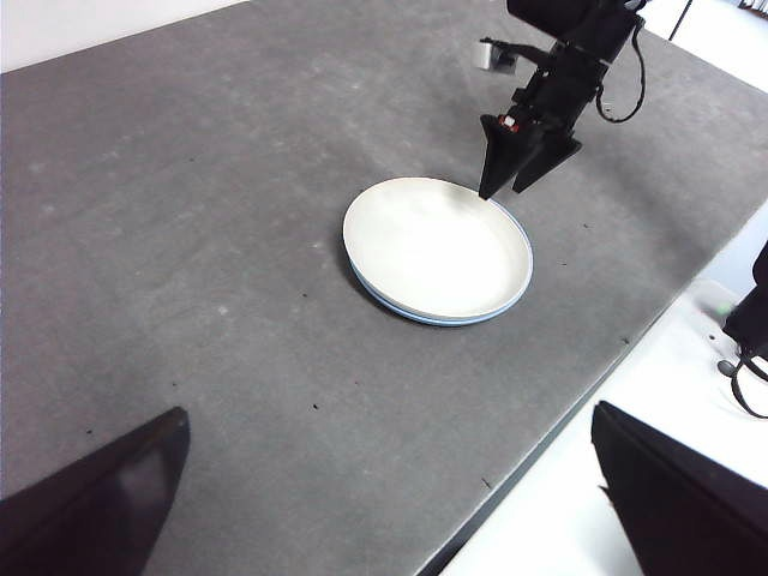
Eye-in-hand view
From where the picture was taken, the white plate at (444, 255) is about 59.0 cm away.
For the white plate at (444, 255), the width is 20.0 cm.
